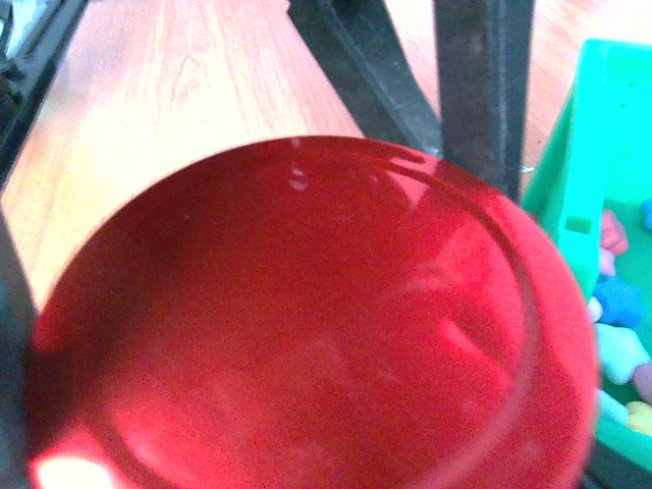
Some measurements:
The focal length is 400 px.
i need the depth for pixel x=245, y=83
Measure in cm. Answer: Looks like 32.7 centimeters.
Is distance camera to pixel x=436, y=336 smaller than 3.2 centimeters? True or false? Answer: false
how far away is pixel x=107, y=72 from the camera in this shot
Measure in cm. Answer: Roughly 35.3 centimeters from the viewpoint.
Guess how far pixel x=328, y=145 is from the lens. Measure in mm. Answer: It's about 62 millimeters away.
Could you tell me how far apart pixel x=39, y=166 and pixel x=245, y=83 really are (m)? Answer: About 0.162 meters.
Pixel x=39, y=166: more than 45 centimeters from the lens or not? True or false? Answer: false
